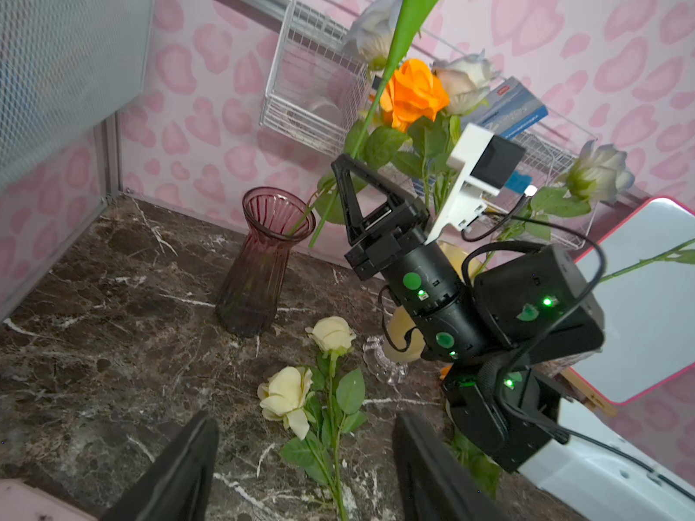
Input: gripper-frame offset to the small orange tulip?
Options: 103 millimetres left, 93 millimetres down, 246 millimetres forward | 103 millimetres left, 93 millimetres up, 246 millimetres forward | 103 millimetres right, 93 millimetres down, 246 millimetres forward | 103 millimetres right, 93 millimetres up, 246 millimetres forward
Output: 103 millimetres right, 93 millimetres up, 246 millimetres forward
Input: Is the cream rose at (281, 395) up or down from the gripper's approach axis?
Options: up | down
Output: down
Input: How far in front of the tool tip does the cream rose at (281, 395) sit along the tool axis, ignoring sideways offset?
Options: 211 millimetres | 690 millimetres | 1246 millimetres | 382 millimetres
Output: 211 millimetres
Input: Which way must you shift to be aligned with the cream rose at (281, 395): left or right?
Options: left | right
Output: left
